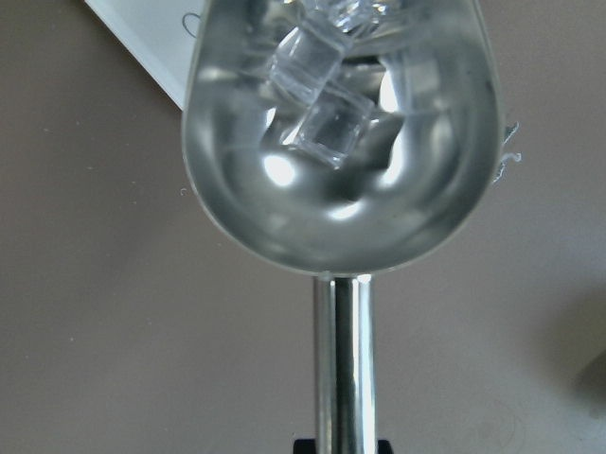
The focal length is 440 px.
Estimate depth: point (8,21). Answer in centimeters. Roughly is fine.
approx. 27 cm
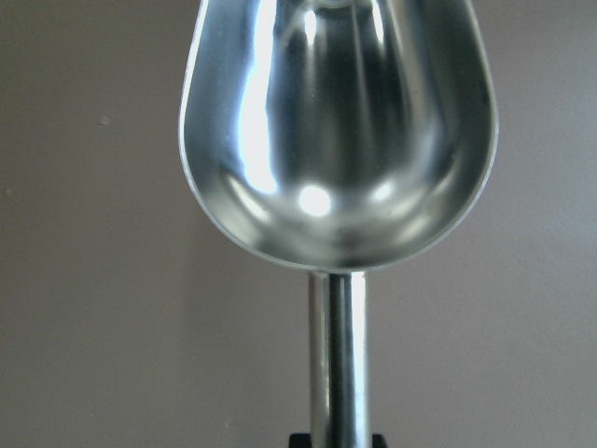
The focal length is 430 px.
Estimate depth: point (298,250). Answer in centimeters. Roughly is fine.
approx. 13 cm
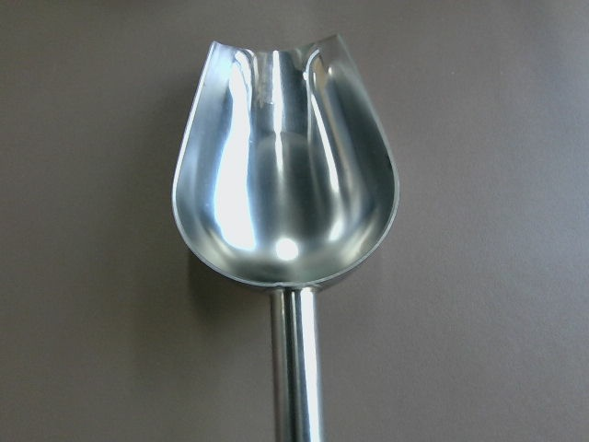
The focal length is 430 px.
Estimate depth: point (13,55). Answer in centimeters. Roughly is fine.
approx. 25 cm
